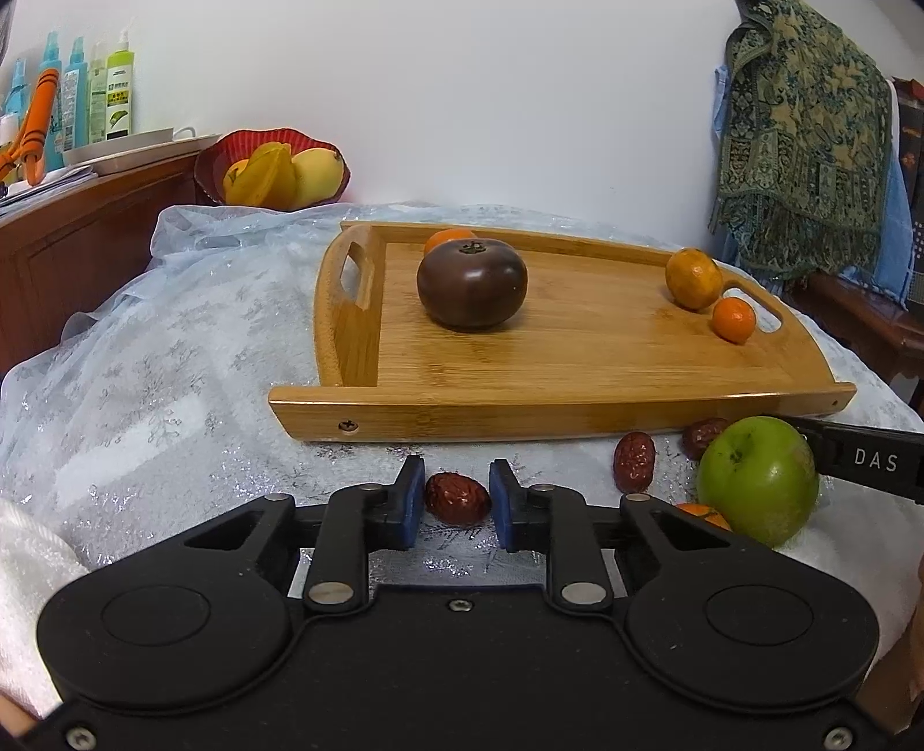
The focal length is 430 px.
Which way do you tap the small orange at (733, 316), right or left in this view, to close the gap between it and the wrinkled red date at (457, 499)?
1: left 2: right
1: left

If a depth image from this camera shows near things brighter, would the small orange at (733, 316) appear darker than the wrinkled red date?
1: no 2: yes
2: yes

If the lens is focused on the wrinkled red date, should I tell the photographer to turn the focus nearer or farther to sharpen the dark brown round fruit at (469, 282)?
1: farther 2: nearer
1: farther

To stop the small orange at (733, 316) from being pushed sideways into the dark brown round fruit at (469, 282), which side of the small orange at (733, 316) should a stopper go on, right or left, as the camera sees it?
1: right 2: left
2: left

